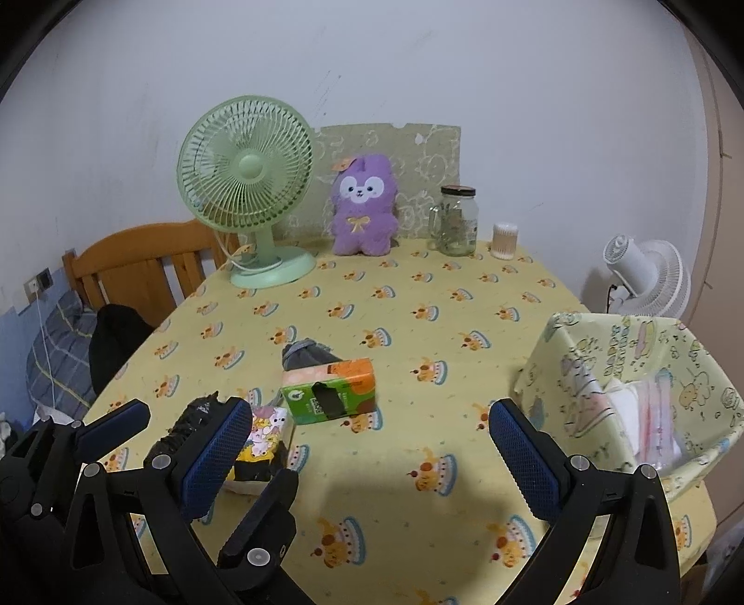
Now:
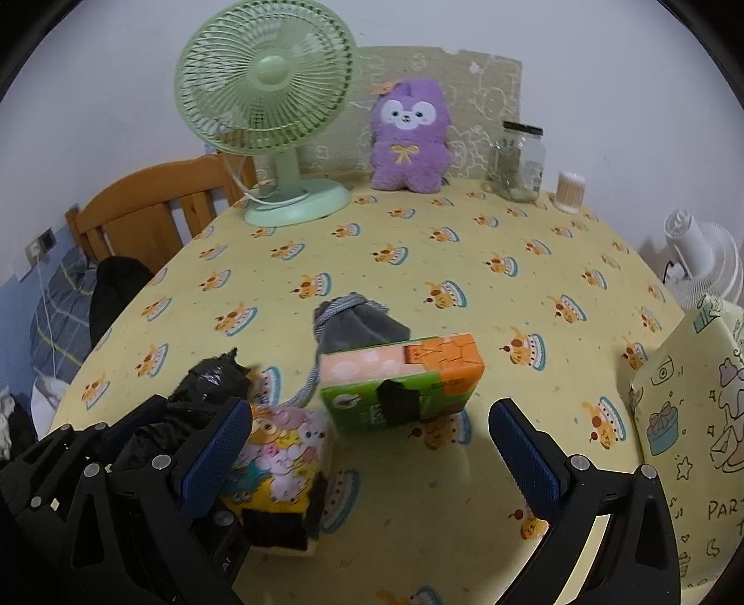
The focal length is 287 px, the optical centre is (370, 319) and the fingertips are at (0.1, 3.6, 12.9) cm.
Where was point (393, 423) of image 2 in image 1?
[330, 416]
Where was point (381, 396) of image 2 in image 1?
[315, 392]
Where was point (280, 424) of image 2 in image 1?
[259, 415]
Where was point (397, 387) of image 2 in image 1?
[323, 386]
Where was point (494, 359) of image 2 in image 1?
[404, 378]
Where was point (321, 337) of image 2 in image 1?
[286, 366]
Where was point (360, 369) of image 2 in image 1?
[303, 377]
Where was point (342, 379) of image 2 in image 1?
[293, 383]
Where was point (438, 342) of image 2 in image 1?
[348, 362]
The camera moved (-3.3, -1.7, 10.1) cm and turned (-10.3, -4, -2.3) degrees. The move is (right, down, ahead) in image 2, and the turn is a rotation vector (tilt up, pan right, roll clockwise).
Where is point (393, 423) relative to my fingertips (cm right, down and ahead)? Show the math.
In image 1: (330, 416)
Lens distortion: small
Corrected for the turn = (330, 416) rotated by (10.3, 4, 2.3) degrees = (349, 360)
Shift in y = 360 - 423 = -63 px
Pixels from centre = 360 - 319 = 41 px
Depth = (focal length * move down - pixels from centre * move ahead) / shift = (287 * (-1.7) - 41 * 10.1) / (-63) = (-487.9 - 414.1) / (-63) = -902 / (-63) = 14.3 cm
Right of the camera ≈ 1.2 cm
Down from the camera ≈ 5.4 cm
Offset = (right, down, depth) - fingertips = (1.2, 5.4, 14.3) - (0.1, 3.6, 12.9) = (1.1, 1.8, 1.4) cm
Would the fingertips close on that exact spot? no
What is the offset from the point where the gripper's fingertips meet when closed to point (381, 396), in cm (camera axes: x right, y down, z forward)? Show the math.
In image 1: (315, 392)
Lens distortion: small
Corrected for the turn = (315, 392) rotated by (10.3, 4, 2.3) degrees = (335, 337)
Shift in y = 337 - 396 = -59 px
Pixels from centre = 337 - 319 = 18 px
Depth = (focal length * move down - pixels from centre * move ahead) / shift = (287 * (-1.7) - 18 * 10.1) / (-59) = (-487.9 - 181.8) / (-59) = -669.7 / (-59) = 11.4 cm
Right of the camera ≈ 0.5 cm
Down from the camera ≈ 3.2 cm
Offset = (right, down, depth) - fingertips = (0.5, 3.2, 11.4) - (0.1, 3.6, 12.9) = (0.4, -0.4, -1.5) cm
Would the fingertips close on that exact spot? yes
